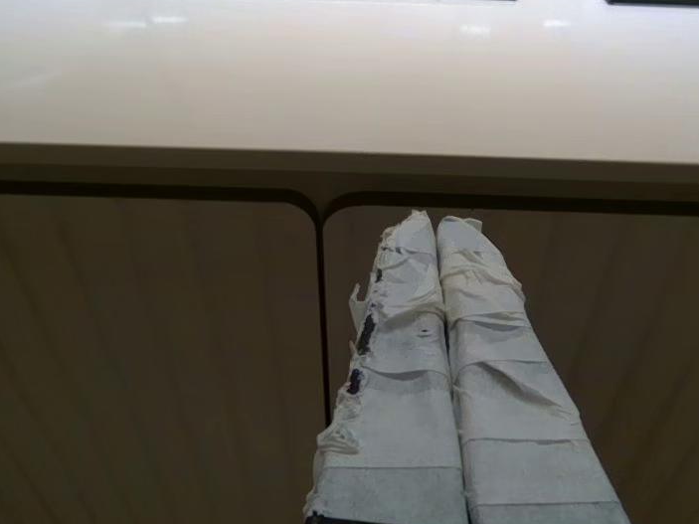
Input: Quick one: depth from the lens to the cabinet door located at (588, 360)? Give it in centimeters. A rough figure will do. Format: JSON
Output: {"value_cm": 49}
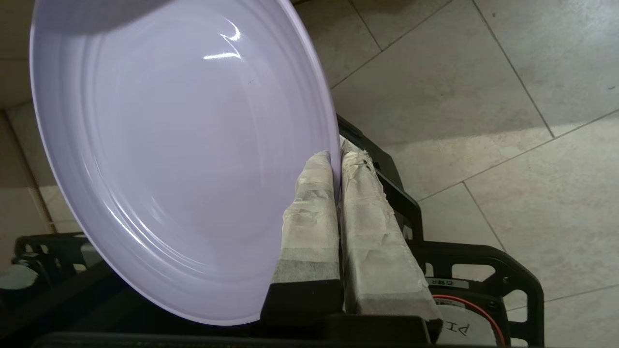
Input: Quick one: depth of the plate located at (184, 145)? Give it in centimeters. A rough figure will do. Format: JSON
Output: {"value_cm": 19}
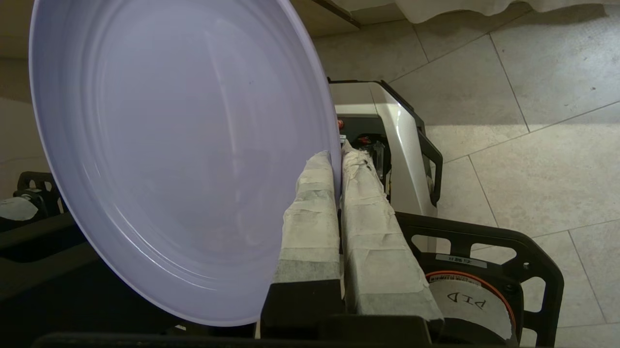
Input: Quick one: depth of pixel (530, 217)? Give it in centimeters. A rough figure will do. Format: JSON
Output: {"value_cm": 99}
